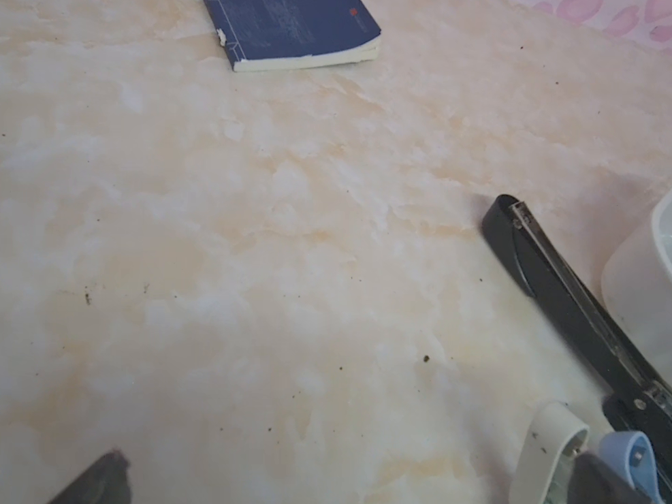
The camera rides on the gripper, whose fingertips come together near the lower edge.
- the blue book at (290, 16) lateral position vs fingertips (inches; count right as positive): -1.6
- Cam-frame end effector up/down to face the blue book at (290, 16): up
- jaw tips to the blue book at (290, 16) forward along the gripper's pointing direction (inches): 13.8
